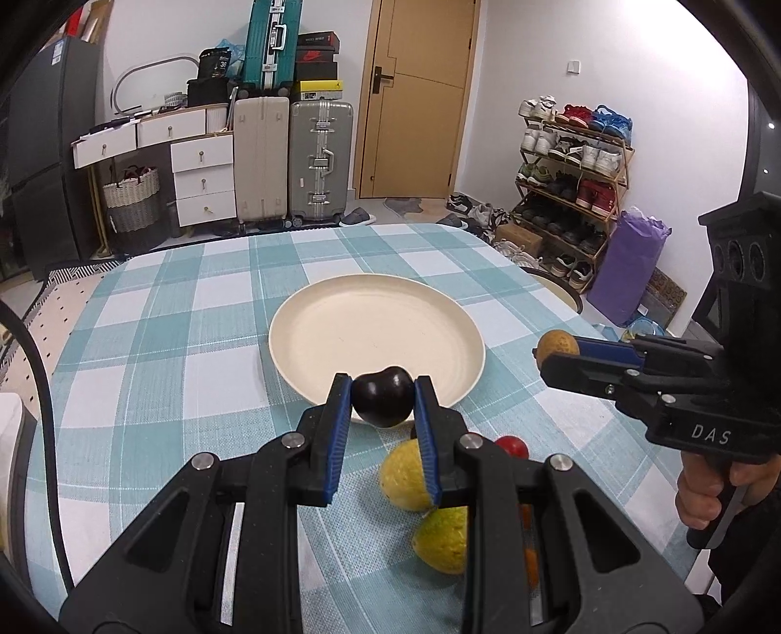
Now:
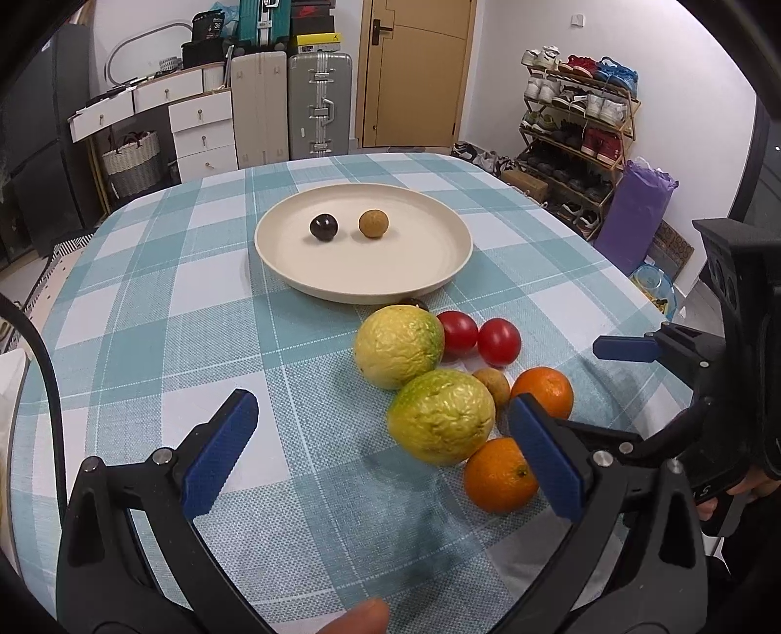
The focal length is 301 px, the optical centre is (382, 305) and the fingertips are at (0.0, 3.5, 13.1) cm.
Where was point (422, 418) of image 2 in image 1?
[447, 547]
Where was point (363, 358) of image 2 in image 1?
[391, 491]
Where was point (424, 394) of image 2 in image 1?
[449, 529]
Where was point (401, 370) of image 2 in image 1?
[426, 502]
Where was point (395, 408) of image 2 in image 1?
[423, 537]
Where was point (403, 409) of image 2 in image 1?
[431, 540]
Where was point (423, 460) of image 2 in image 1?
[446, 573]
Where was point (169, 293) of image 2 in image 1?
[180, 390]
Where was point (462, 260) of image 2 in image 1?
[476, 373]
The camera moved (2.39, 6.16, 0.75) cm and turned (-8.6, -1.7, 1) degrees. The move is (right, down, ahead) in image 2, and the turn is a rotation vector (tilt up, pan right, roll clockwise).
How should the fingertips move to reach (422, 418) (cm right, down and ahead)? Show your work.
Same point in image 1: (447, 547)
Lens distortion: too large to triangulate
Depth by eye ≈ 13.6 cm
Right of the camera ≈ 1.9 cm
Down from the camera ≈ 5.4 cm
Offset = (right, down, depth) - fingertips = (1.9, 5.4, 13.6) - (0.0, 3.5, 13.1) = (1.9, 1.9, 0.5) cm
If I closed now, would that point be between the fingertips? no
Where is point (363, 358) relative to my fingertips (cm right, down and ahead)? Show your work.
Same point in image 1: (391, 491)
Lens distortion: too large to triangulate
Depth by eye ≈ 17.5 cm
Right of the camera = (x - centre x) × depth / focal length = (363 - 382) × 17.5 / 301 = -1.1 cm
Down from the camera = (y - centre y) × depth / focal length = (358 - 305) × 17.5 / 301 = 3.1 cm
Offset = (right, down, depth) - fingertips = (-1.1, 3.1, 17.5) - (0.0, 3.5, 13.1) = (-1.1, -0.4, 4.4) cm
If I closed now, would that point be between the fingertips? no
